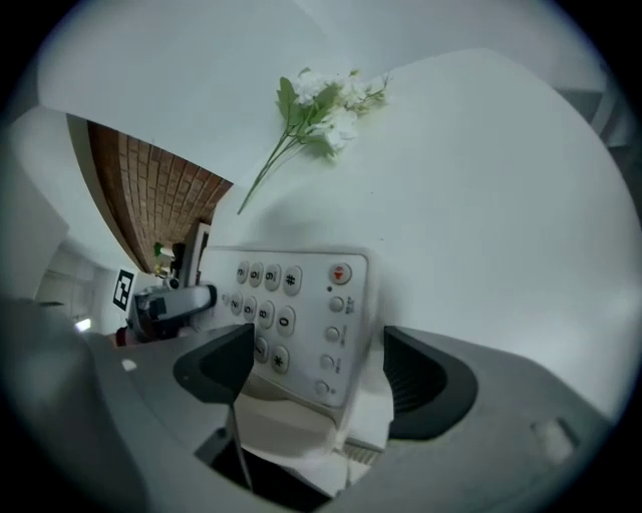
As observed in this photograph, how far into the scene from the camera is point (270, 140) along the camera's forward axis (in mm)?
262

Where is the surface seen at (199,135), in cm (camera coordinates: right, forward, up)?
(-25.9, 21.7, 25.1)

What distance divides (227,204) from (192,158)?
15.4cm

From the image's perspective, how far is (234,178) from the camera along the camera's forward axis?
357 mm

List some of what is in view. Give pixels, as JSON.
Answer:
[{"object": "keypad", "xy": [292, 322]}]

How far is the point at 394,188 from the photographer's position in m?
0.12

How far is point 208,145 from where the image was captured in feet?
0.81

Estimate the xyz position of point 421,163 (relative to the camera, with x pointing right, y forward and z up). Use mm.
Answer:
(89, 108, 80)

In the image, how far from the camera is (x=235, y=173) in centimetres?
34.1

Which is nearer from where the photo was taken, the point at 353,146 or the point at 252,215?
the point at 353,146

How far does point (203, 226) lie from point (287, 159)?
99.4cm

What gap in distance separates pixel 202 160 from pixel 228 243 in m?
0.23

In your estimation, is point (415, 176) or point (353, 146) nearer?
point (415, 176)

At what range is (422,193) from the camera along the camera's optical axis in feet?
0.35

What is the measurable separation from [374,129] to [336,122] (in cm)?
4.5

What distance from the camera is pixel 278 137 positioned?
25.7 centimetres

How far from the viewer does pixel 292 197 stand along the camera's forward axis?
0.658 ft

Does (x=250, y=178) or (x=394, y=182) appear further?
(x=250, y=178)
